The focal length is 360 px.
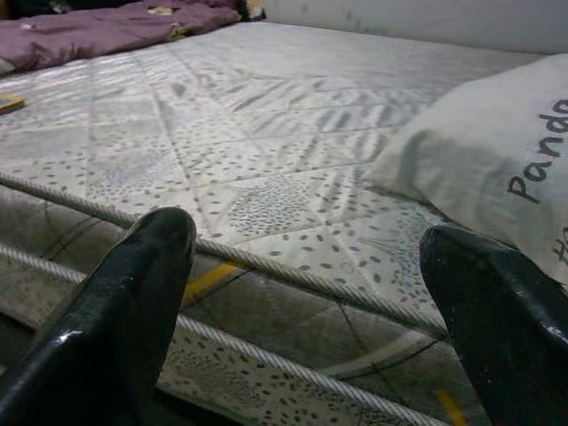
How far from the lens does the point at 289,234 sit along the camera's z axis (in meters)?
0.32

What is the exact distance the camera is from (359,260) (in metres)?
0.29

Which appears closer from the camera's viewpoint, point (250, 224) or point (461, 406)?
point (461, 406)

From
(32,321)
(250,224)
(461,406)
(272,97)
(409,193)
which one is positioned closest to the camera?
(461,406)

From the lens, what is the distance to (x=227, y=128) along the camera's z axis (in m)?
0.51

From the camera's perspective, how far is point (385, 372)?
0.835 feet

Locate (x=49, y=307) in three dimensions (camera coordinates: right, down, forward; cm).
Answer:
(-25.8, 10.4, 38.9)

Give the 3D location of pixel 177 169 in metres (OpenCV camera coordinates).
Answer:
(-0.123, -0.048, 0.403)

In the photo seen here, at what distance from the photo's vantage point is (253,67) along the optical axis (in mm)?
817

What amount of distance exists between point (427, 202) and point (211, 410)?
31.5 cm

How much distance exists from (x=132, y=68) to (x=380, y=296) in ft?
2.40

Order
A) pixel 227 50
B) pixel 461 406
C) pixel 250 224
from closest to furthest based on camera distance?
1. pixel 461 406
2. pixel 250 224
3. pixel 227 50

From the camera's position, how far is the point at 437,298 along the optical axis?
0.09 meters

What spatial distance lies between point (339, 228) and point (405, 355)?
12.0 cm

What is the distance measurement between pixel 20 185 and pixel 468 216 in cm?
43.3

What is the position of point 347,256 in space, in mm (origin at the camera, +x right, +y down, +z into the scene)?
(50, 36, 296)

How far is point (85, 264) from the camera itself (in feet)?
1.09

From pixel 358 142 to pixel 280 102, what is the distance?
189mm

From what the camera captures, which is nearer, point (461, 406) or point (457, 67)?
point (461, 406)

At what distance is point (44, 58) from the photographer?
0.73m

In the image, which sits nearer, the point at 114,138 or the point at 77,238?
the point at 77,238

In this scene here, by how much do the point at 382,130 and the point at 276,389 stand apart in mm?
392

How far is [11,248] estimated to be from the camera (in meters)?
0.36
